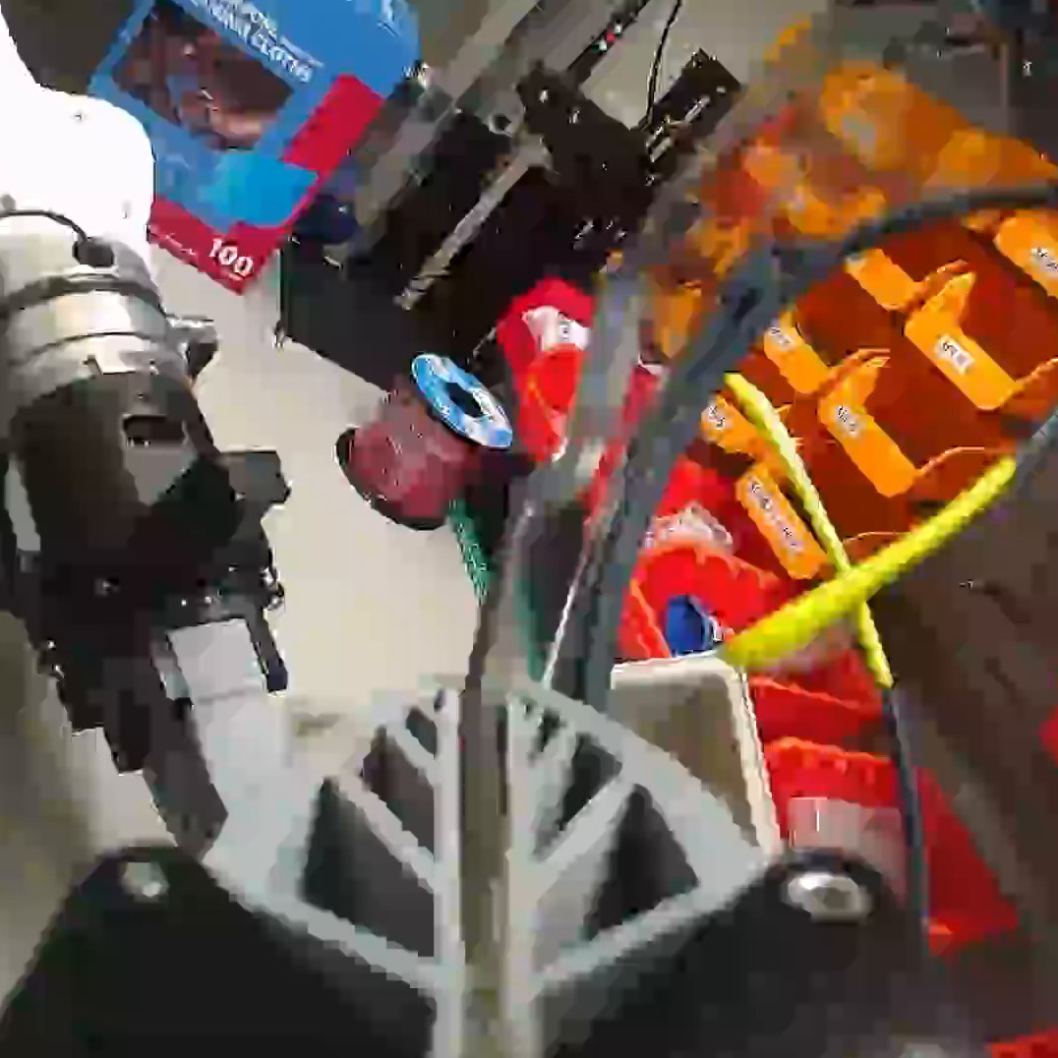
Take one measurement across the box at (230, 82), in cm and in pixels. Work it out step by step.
Physical size ≈ 17.5 cm
Endpoints: (131, 8), (337, 163)
Apparent size = sqrt((337 - 131)^2 + (163 - 8)^2) = 258 px
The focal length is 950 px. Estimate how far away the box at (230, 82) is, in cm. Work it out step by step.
Depth = focal length * physical size / apparent size = 950 * 17.5 / 258 = 64.4 cm
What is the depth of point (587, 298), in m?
0.80
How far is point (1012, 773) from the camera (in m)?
0.52
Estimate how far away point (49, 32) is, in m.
2.63
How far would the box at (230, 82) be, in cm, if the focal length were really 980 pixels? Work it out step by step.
Depth = focal length * physical size / apparent size = 980 * 17.5 / 258 = 66.5 cm
